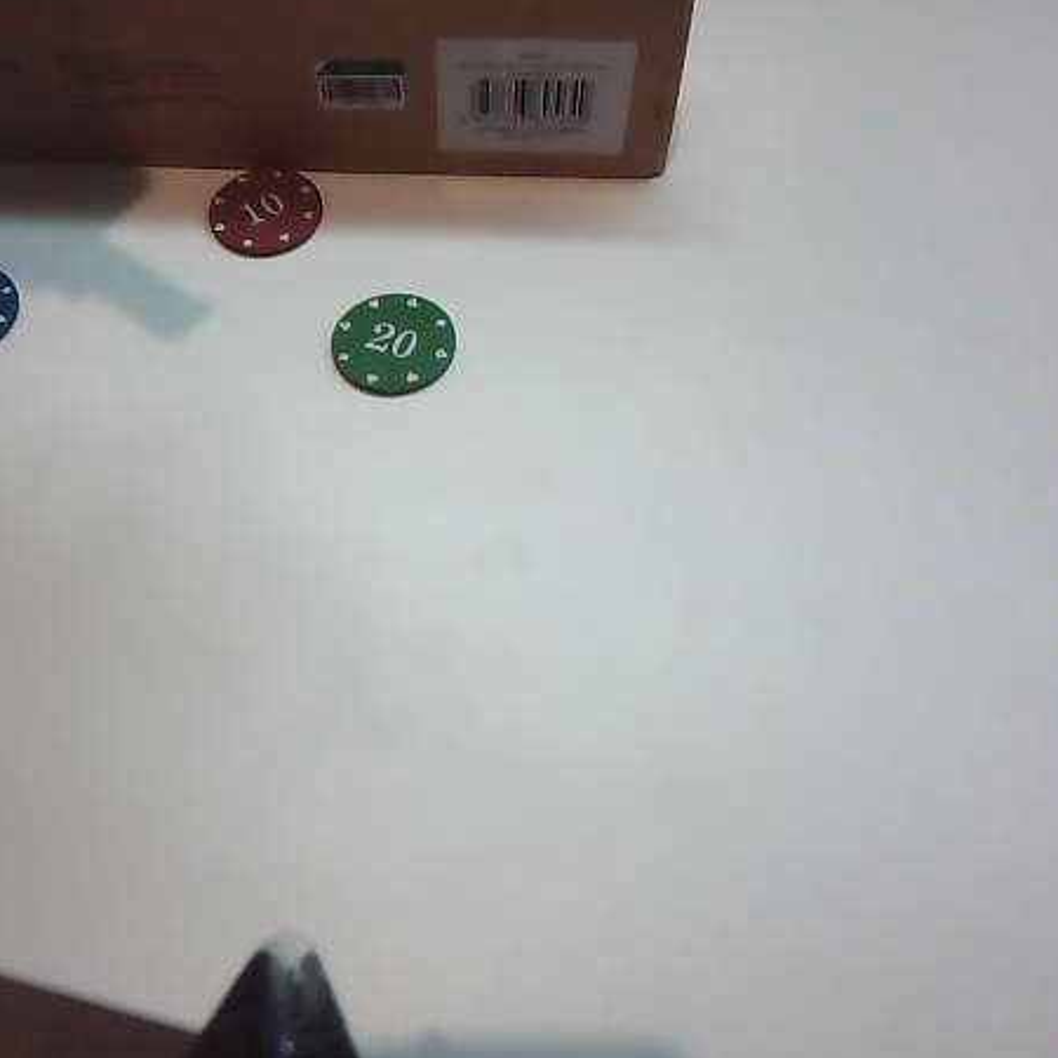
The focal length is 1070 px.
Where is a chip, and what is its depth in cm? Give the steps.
Position in the image: (266, 210)
Opposite edges: (208, 213), (323, 213)
Size in pixels = 323 - 208 = 115 px
Real size ≈ 3.9 cm
Distance = focal length · real size / size in pixels = 1070 · 3.9 / 115 = 36.3 cm
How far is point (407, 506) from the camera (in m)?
0.301
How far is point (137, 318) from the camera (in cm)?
34.3
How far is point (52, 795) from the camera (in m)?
0.266
